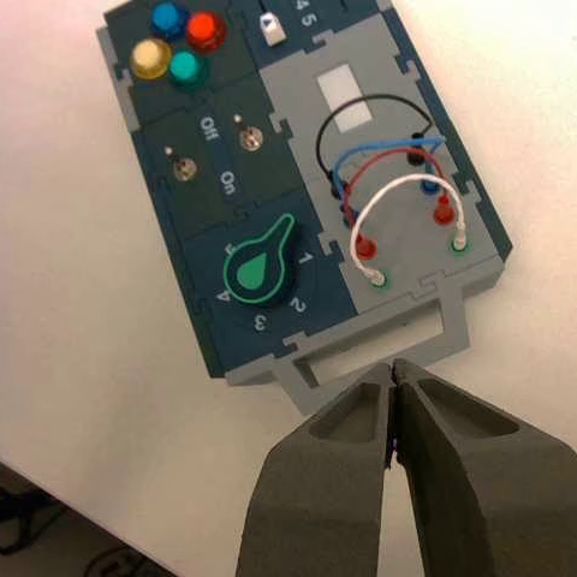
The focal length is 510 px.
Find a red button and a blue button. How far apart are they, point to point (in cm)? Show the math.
Red button: at (207, 27), depth ≈ 37.8 cm
Blue button: at (171, 33), depth ≈ 38.8 cm
Offset in the image plane ≈ 3.1 cm
Depth offset = 38.8 − 37.8 = 1.0 cm
Straight-line distance = √(offset in the image plane² + depth offset²) = √(3.1² + 1.0²) = 3.3 cm
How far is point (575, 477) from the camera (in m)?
0.075
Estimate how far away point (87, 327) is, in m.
0.459
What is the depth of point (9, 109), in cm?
51.1
